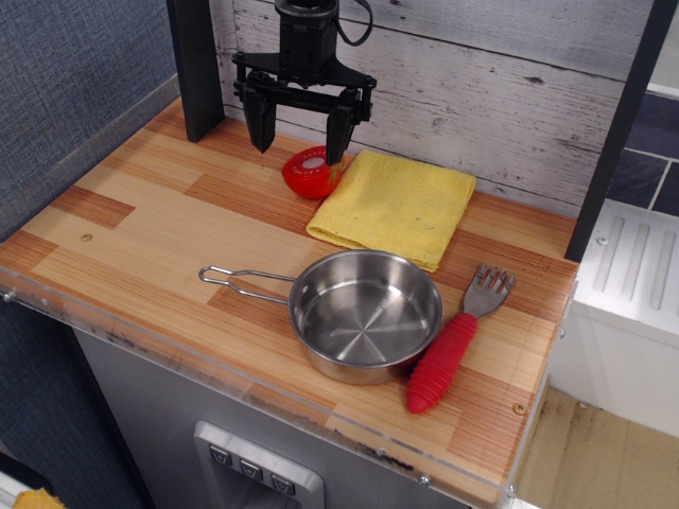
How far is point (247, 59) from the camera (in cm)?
44.9
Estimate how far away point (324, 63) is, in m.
0.439
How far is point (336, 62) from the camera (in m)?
0.456
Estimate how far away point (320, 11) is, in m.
0.404
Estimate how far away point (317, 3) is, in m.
0.400
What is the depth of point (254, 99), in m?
0.453
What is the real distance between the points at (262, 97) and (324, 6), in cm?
7.9
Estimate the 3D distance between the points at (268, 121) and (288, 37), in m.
0.077
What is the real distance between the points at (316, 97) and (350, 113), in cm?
3.0
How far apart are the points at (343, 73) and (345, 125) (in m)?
0.035
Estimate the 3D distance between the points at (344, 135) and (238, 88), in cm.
8.4
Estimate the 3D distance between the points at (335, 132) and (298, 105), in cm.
3.3
